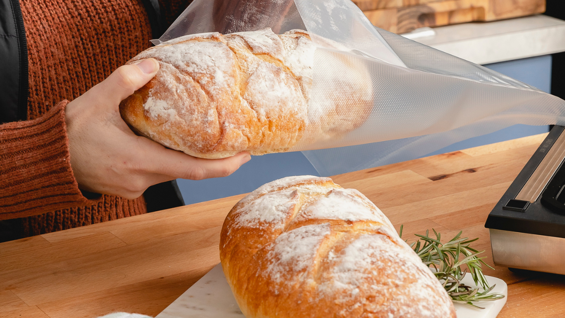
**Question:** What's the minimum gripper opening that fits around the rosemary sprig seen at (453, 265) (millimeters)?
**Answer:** I'd say 50 millimeters.

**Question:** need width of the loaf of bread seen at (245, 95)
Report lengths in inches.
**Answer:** I'd estimate 4.4 inches.

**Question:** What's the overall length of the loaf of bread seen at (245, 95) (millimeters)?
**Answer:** I'd put the loaf of bread seen at (245, 95) at 238 millimeters.

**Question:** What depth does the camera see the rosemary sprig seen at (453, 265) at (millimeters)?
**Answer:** I'd estimate 579 millimeters.

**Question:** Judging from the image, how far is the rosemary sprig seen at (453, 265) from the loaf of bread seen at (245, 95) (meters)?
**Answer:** Straight line: 0.243 meters.

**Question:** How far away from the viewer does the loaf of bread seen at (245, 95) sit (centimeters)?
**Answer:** Roughly 62.4 centimeters.

